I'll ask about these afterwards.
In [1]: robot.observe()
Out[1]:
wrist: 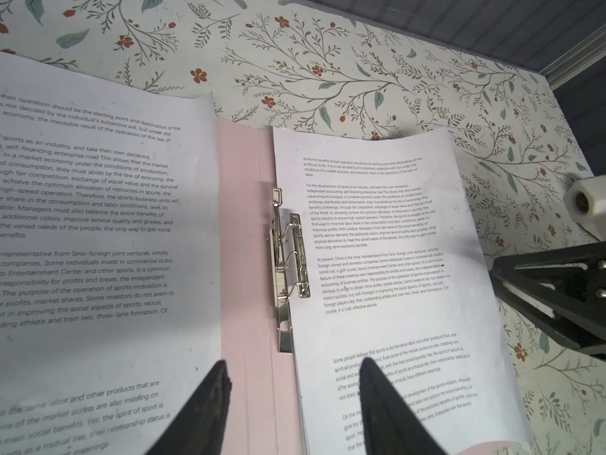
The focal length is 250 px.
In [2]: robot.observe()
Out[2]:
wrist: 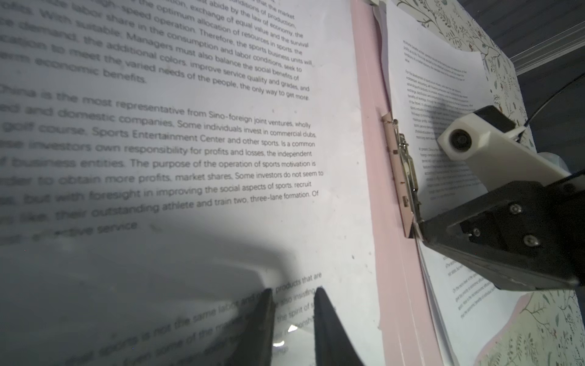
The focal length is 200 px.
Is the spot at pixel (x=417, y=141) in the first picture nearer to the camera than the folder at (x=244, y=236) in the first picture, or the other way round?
the folder at (x=244, y=236) in the first picture
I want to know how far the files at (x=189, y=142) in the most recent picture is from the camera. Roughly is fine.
9cm
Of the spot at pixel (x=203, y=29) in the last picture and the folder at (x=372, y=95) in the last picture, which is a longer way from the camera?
the folder at (x=372, y=95) in the last picture
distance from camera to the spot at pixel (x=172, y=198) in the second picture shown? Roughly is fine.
8cm
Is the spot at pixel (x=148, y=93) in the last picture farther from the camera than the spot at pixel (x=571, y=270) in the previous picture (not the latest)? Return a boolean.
false
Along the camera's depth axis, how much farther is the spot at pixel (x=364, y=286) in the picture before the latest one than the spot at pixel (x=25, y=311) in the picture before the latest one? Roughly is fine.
9cm
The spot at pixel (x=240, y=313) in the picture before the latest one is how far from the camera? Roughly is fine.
20cm
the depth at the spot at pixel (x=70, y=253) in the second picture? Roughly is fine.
7cm
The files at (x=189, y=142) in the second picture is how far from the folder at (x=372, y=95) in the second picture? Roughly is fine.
14cm
